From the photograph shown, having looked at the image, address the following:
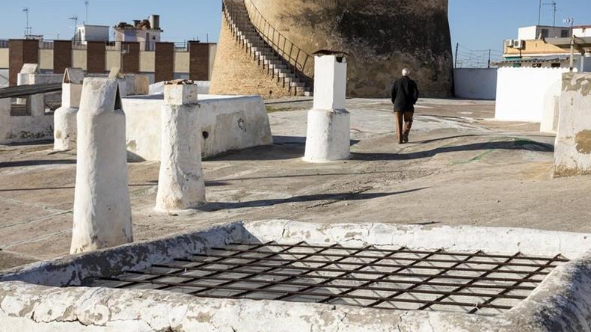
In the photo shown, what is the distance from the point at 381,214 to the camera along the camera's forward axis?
11.0 m

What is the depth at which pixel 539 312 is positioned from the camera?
2.99 metres

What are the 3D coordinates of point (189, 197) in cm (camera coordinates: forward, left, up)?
(1225, 140, -41)

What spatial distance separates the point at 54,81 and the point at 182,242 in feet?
89.2

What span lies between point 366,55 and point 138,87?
32.1ft

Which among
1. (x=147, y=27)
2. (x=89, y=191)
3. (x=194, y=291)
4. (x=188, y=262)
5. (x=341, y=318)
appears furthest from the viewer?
(x=147, y=27)

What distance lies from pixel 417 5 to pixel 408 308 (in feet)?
90.6

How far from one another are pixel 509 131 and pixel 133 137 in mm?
7229

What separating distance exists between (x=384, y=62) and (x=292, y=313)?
27464 millimetres

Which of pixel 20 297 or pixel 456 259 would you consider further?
pixel 456 259

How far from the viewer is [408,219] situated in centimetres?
1041

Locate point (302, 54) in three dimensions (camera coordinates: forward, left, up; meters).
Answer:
(30.00, -0.23, 3.63)

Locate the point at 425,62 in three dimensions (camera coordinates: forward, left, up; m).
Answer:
(30.97, -4.33, 3.46)

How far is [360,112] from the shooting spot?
73.5 ft

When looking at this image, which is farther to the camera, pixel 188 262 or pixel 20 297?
pixel 188 262

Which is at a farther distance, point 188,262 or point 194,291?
point 188,262

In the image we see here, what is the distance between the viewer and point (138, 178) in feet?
48.8

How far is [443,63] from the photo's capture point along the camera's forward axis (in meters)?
31.8

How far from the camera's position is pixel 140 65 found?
6054 cm

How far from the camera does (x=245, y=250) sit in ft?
17.1

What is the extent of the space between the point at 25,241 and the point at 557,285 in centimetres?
893

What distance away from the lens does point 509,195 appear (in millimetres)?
10810

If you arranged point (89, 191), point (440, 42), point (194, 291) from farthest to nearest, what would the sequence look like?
point (440, 42) > point (89, 191) > point (194, 291)
